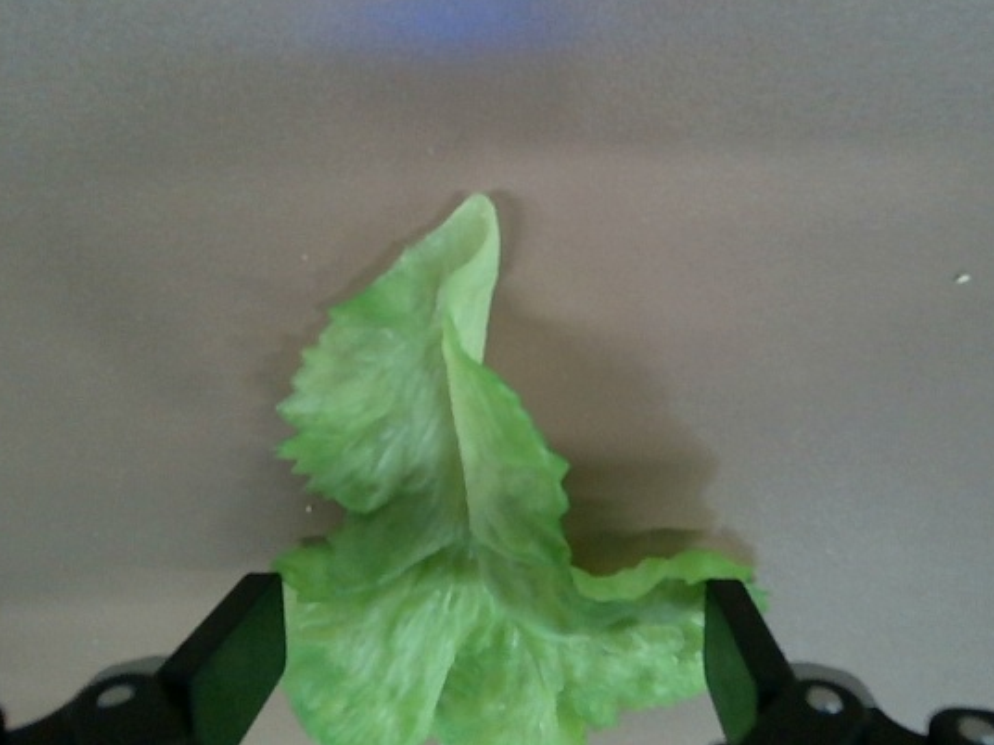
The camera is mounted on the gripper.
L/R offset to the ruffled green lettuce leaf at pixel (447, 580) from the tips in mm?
left 12 millimetres

